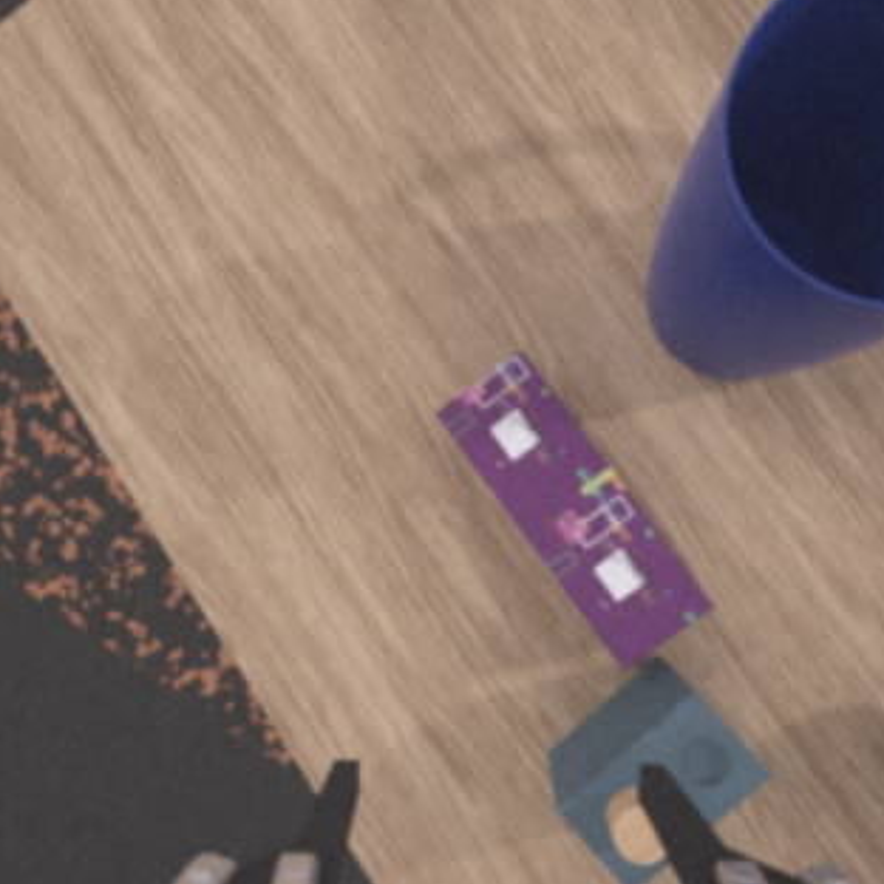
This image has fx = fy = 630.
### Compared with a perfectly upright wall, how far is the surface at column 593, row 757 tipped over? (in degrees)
1

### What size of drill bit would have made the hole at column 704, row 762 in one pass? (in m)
0.016

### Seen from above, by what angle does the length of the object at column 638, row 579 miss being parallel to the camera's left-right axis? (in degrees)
54

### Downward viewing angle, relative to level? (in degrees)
82

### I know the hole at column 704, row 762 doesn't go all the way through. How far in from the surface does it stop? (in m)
0.003

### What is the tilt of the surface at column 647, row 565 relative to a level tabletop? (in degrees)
0

